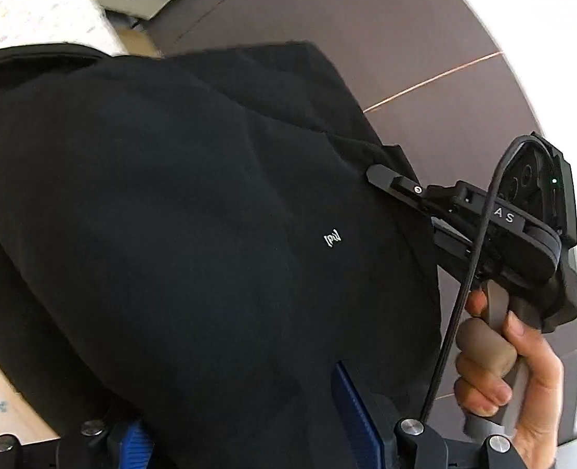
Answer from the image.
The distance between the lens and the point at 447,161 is 0.903 m.
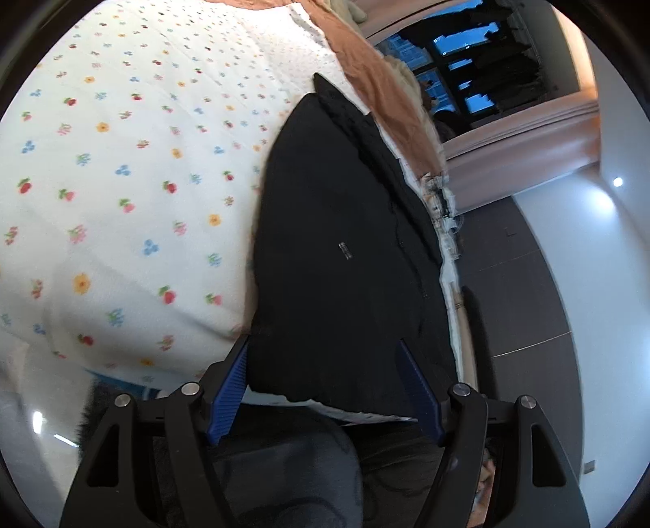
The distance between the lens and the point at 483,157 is 1.418 m.
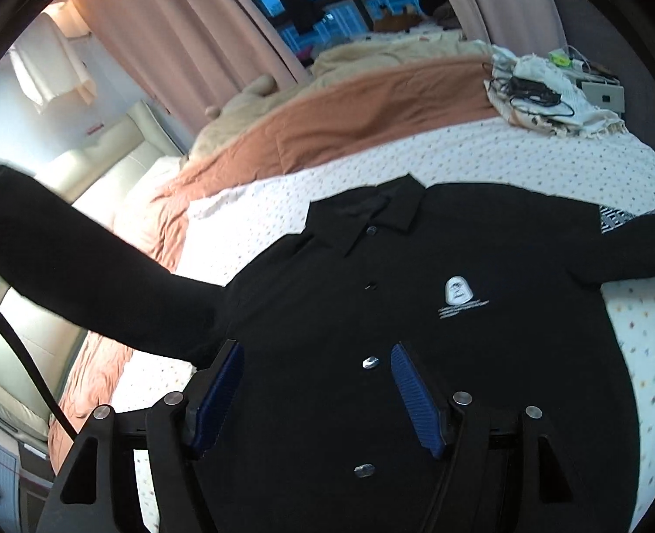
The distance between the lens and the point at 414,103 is 0.515 m.
